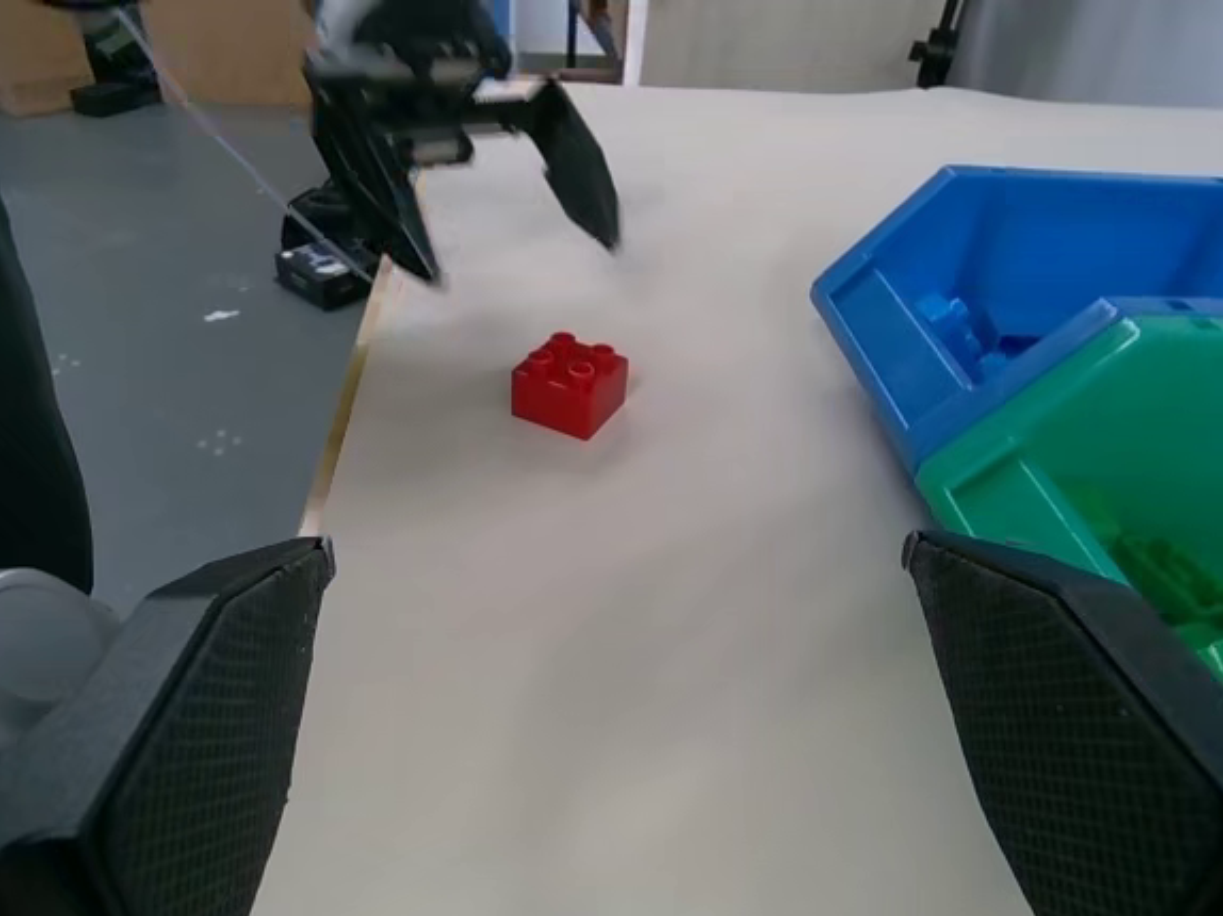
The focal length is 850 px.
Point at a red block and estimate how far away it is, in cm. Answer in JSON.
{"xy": [569, 384], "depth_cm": 28.9}
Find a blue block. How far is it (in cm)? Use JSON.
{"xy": [976, 286], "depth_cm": 32.5}
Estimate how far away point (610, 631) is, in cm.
22.6
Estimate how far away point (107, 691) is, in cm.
6.3
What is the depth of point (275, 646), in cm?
8.2
